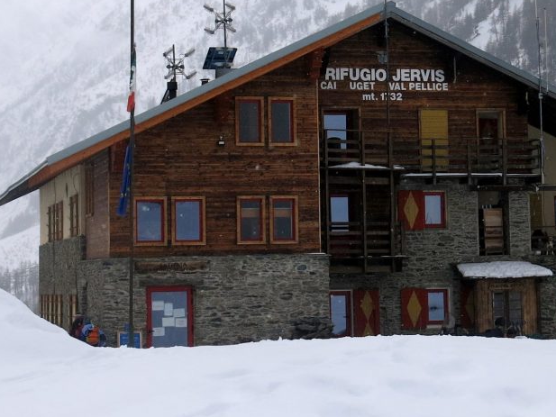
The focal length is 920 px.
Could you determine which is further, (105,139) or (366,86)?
(366,86)

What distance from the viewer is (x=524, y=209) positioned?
86.1ft

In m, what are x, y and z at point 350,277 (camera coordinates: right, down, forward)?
(2.04, 1.94, 25.67)

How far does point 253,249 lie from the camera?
2318 centimetres

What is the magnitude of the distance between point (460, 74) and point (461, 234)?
4.79m

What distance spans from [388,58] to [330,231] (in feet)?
17.6

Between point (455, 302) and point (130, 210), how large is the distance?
9.66m

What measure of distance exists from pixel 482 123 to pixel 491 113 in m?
0.41

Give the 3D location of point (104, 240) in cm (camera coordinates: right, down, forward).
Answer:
(-433, 81, 2332)

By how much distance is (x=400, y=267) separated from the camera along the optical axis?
2553 centimetres

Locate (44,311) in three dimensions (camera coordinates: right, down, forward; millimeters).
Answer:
(-7773, 3432, 31262)

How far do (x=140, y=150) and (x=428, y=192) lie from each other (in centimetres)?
832

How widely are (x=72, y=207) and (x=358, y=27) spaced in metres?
9.73

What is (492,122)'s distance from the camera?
2723 centimetres

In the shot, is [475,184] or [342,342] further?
[475,184]

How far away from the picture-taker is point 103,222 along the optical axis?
23492 millimetres

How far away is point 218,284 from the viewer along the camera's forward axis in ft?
74.6

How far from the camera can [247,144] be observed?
23.5 metres

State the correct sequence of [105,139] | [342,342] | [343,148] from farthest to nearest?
[343,148], [105,139], [342,342]

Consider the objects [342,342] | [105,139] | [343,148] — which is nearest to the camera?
[342,342]

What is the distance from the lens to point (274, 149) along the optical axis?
2357cm

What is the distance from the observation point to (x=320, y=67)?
2486 cm
